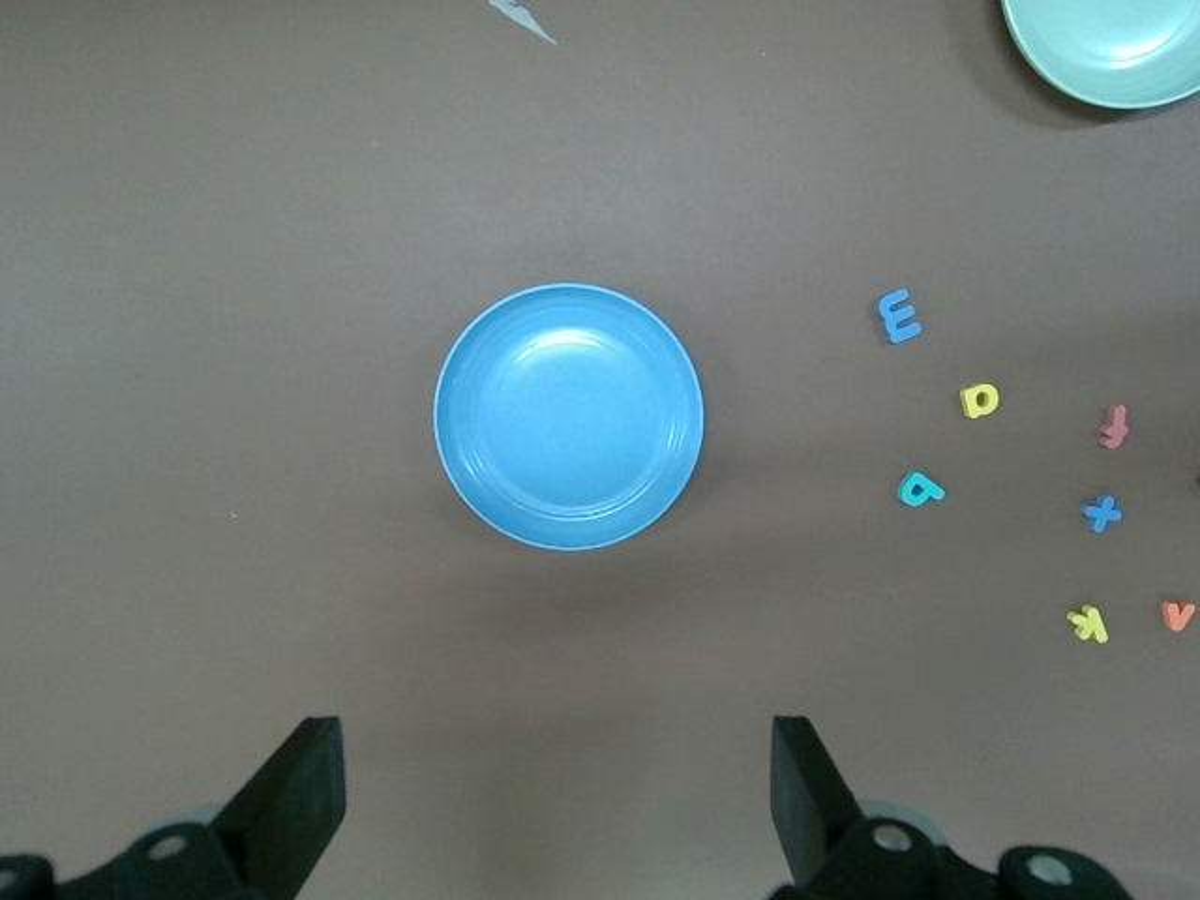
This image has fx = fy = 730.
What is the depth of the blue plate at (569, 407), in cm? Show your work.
True size ≈ 19.6 cm
Edges: (435, 417), (702, 417)
Size in pixels = 702 - 435 = 267 px
Depth = focal length × true size / size in pixels = 730 × 19.6 / 267 = 53.6 cm
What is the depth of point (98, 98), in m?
0.513
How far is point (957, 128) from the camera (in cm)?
52.3
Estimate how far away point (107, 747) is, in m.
0.606
